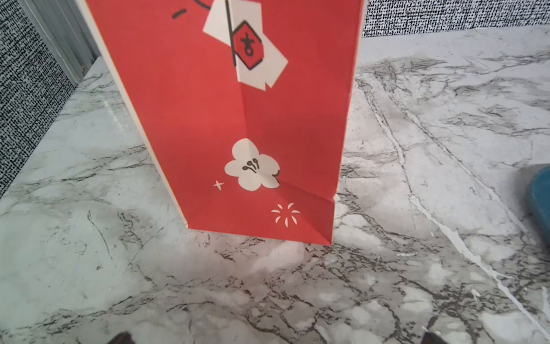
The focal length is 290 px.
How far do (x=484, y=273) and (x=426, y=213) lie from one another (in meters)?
0.047

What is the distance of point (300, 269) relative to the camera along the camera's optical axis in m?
0.182

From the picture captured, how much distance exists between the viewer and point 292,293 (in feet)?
0.566

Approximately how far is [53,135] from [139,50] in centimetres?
22.2

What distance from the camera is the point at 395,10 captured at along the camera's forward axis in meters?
0.394

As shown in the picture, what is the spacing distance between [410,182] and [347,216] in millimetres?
58

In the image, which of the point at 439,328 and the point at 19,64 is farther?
the point at 19,64

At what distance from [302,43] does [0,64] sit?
375mm

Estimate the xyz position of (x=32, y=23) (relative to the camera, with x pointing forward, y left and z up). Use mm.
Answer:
(354, 299, 170)

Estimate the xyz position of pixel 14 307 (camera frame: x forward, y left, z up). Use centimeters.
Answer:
(17.4, 16.3, -7.9)

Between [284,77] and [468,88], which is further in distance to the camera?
[468,88]

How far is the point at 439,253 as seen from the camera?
0.185 m

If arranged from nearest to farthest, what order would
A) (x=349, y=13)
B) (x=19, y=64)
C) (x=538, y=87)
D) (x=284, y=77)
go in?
(x=349, y=13) → (x=284, y=77) → (x=538, y=87) → (x=19, y=64)

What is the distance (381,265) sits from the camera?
18.2 centimetres

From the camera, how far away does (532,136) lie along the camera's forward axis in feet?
0.805

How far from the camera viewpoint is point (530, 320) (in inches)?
6.25

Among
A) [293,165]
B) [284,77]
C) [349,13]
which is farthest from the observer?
[293,165]

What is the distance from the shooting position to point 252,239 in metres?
0.195

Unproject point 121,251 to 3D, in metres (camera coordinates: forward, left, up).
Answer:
(0.194, 0.105, -0.051)

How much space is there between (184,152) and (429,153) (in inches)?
7.64

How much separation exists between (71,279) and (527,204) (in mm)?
314

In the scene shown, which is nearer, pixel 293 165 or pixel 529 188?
pixel 293 165

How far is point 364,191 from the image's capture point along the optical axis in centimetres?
21.7
